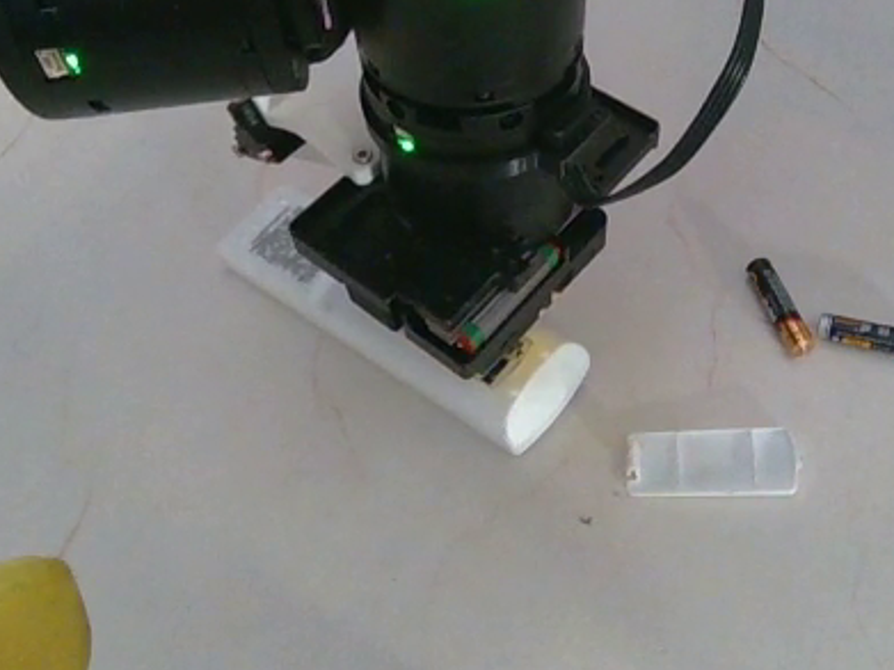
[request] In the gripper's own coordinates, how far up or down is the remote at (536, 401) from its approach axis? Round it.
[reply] Go 0.12 meters down.
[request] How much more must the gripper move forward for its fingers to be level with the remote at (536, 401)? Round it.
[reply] Roughly 0.21 meters ahead of the tips.
